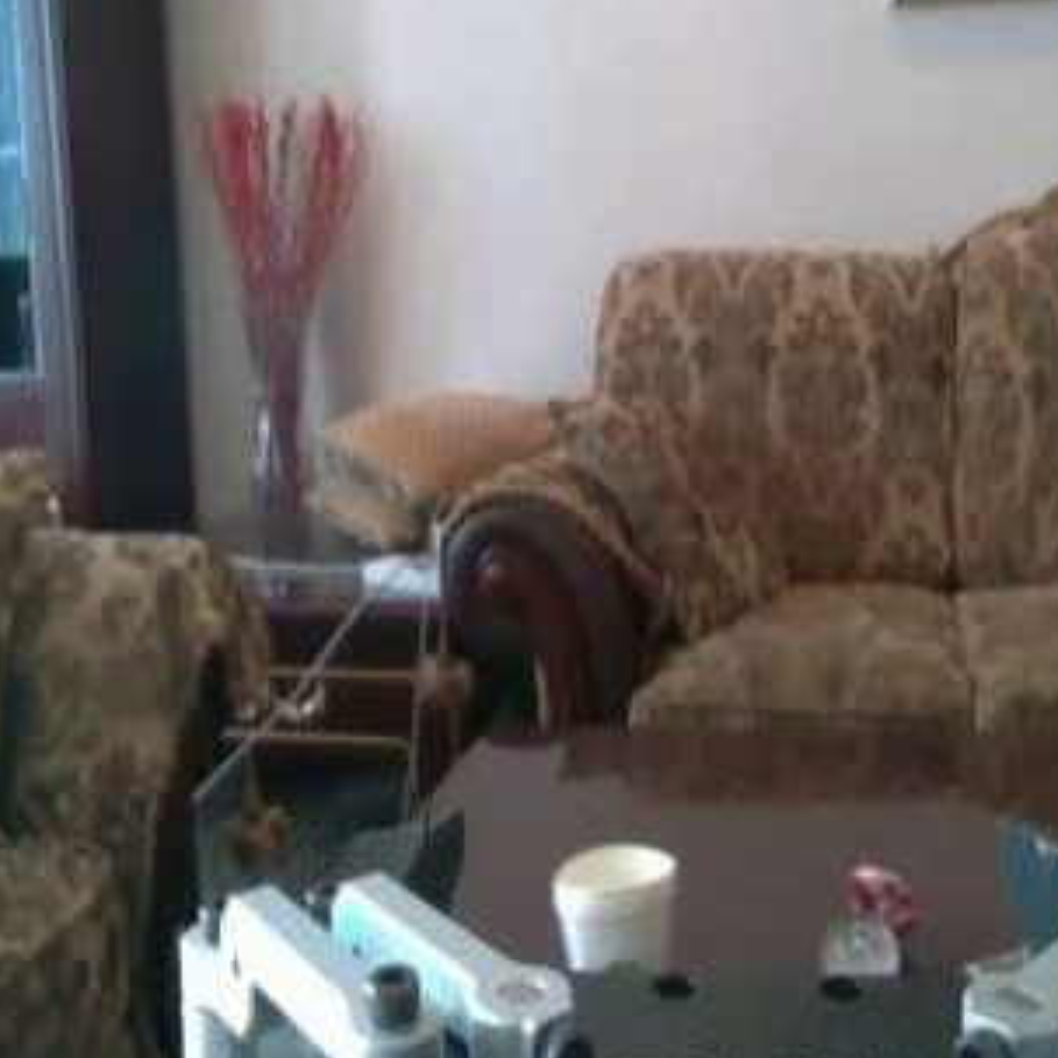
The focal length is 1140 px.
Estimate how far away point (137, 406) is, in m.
2.65
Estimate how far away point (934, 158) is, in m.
2.52
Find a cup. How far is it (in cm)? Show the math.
Location: (609, 892)
Edges: (555, 905), (670, 910)
Apparent size = sqrt((670 - 555)**2 + (910 - 905)**2) = 115 px
Physical size ~ 7.6 cm
Distance = focal length * physical size / apparent size = 1140 * 7.6 / 115 = 75.3 cm
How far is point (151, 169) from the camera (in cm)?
271.9
